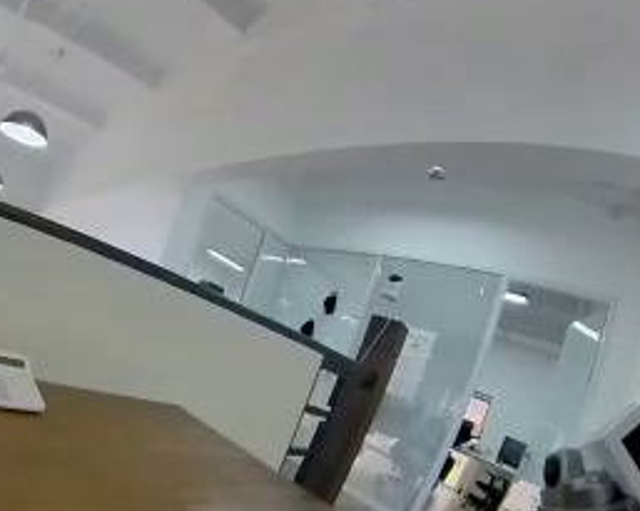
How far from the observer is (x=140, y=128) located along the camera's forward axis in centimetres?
403.2

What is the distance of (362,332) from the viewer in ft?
13.098

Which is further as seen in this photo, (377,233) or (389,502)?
(377,233)

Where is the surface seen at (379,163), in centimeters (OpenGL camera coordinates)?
(34.9, 53.2, -237.4)

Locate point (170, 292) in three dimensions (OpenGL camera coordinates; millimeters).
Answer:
(-295, -64, -726)

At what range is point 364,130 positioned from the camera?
2.280 m

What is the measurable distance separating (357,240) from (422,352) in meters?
1.388

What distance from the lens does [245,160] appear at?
2.792 meters

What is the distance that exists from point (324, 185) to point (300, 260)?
1009mm

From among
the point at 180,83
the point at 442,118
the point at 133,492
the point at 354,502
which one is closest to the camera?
the point at 133,492

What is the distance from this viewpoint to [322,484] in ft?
5.051

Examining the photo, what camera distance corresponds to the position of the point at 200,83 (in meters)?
3.588

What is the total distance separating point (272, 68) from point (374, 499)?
375.3 centimetres

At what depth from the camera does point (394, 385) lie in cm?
357.6

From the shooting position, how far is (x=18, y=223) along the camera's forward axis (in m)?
0.483

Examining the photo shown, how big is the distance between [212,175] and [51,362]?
2.832 meters

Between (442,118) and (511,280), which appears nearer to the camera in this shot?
(442,118)

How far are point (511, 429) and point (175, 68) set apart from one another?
5.054m

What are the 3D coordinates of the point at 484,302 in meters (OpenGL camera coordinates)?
(1.478, -0.354, -3.528)

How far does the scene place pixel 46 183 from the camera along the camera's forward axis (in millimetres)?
5100

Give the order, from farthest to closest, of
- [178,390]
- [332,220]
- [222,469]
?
1. [332,220]
2. [178,390]
3. [222,469]

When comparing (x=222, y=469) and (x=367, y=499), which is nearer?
(x=222, y=469)

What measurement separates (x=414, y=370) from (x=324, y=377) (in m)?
2.247
